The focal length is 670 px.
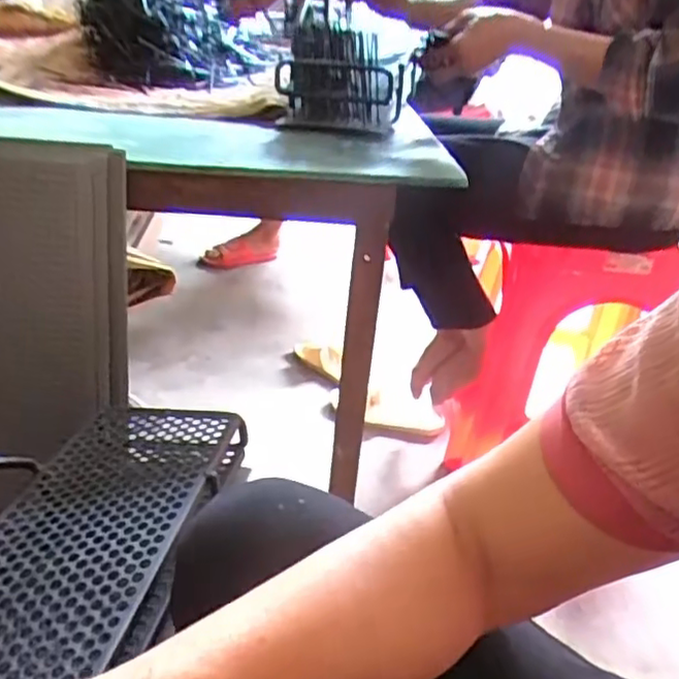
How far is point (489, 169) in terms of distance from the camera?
1.112 metres

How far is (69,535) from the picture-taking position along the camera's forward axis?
1.611 feet

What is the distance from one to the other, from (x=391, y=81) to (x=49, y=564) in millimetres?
694

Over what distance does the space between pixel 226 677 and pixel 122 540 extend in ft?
0.732

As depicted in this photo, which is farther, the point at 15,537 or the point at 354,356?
the point at 354,356

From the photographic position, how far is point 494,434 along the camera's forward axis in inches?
46.52

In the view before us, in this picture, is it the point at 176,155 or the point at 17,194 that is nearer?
the point at 17,194

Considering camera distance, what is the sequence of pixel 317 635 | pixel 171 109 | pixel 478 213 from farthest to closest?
pixel 478 213 → pixel 171 109 → pixel 317 635

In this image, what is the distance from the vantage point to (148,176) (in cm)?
72.7

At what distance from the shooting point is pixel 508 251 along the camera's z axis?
118.1 centimetres

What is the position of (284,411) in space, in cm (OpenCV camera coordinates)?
(-11.6, 15.1, 141.4)

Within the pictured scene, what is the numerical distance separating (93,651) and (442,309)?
40.82 inches

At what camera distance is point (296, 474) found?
1.411m

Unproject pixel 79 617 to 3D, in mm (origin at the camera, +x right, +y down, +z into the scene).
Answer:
(-163, 175, 423)

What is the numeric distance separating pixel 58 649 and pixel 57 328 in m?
0.398

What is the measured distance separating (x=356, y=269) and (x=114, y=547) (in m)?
0.425

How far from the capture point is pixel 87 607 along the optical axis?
0.429 metres

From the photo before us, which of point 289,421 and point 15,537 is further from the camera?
point 289,421

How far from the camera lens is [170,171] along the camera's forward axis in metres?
0.721

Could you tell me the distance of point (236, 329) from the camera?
171.0 cm

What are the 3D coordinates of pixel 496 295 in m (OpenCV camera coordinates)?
(0.324, -0.090, 1.383)

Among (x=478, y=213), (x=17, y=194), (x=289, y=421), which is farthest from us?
(x=289, y=421)

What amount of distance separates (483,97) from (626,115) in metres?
1.079
